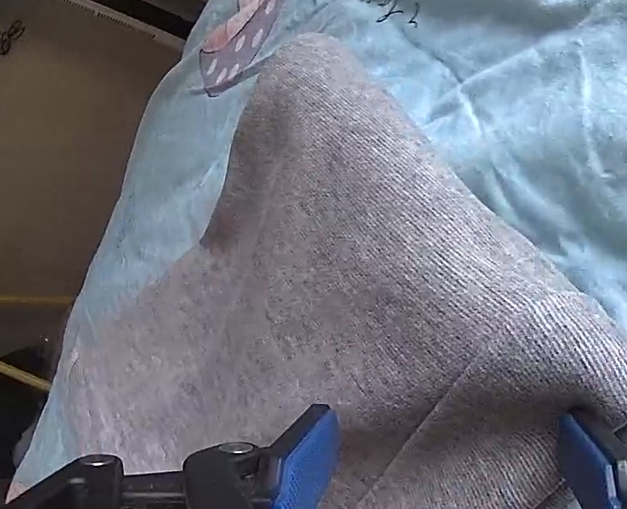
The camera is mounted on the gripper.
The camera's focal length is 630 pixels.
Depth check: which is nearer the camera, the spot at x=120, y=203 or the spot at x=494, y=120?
The spot at x=494, y=120.
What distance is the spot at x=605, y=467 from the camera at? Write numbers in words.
Nine centimetres.
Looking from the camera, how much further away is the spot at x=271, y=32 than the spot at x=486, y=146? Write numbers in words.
Twenty-four centimetres.
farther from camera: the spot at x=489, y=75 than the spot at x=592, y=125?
Yep.
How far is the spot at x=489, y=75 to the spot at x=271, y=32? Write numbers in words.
Twenty-seven centimetres.
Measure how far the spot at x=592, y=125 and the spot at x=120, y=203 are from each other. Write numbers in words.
Sixty-four centimetres.
